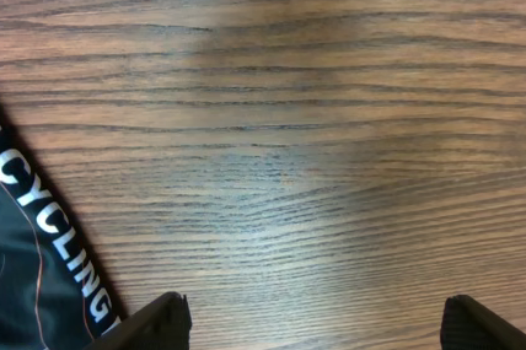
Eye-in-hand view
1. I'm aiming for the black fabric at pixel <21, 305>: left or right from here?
Left.
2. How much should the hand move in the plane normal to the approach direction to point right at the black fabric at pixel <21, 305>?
Left: 12.5cm / down: 5.2cm.
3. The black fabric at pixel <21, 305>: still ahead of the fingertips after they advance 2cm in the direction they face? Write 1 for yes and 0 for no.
1
